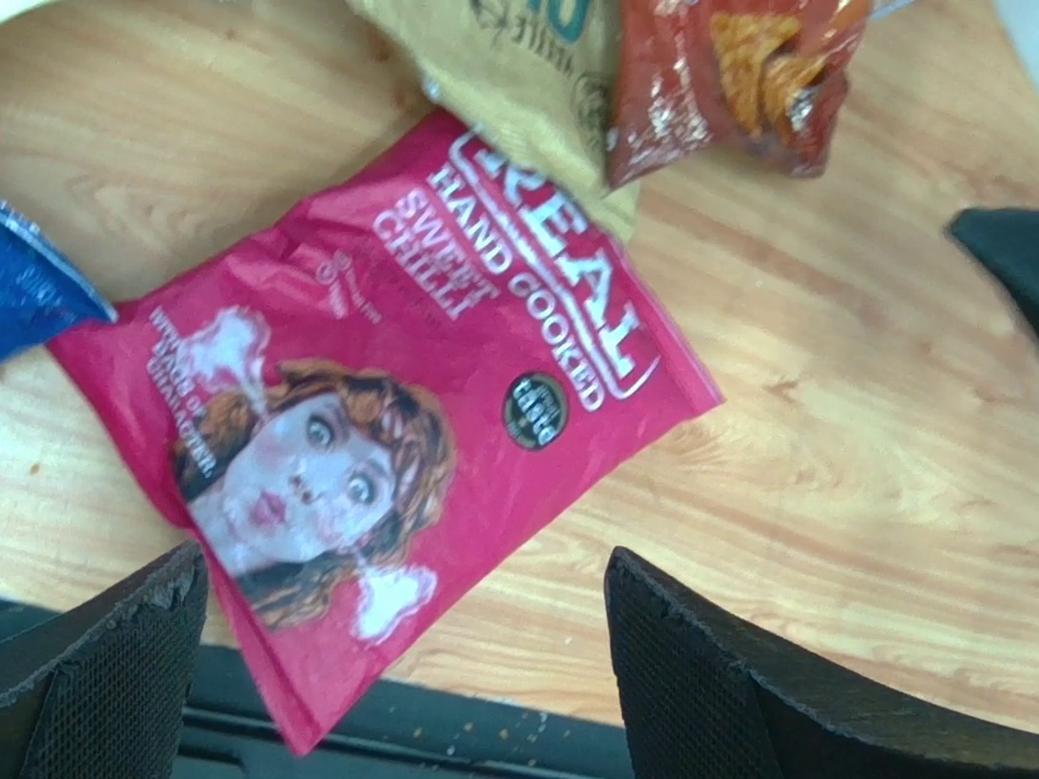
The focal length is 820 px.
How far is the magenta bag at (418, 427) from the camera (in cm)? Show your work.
Actual span ≈ 16.9 cm
Edge pixels: (289, 212), (498, 561)
Span in pixels = √((498 − 289)² + (561 − 212)²) = 407 px
Depth = focal length × actual span / span in pixels = 820 × 16.9 / 407 = 34.0 cm
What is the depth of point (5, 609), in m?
0.335
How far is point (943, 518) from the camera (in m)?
0.508
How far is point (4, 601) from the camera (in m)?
0.334
